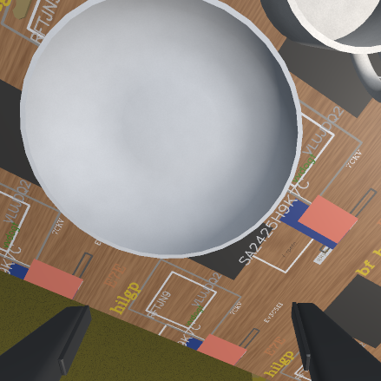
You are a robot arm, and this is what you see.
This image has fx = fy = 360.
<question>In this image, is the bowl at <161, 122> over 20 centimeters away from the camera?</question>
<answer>yes</answer>
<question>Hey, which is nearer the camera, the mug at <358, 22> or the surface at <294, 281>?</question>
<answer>the mug at <358, 22></answer>
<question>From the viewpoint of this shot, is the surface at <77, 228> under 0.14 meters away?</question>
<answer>no</answer>
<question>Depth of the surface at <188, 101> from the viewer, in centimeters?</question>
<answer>about 24.9 centimeters</answer>
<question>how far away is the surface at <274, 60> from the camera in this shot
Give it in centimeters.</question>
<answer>about 20.3 centimeters</answer>
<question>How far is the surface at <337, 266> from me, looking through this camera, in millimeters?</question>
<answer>about 303 millimeters</answer>
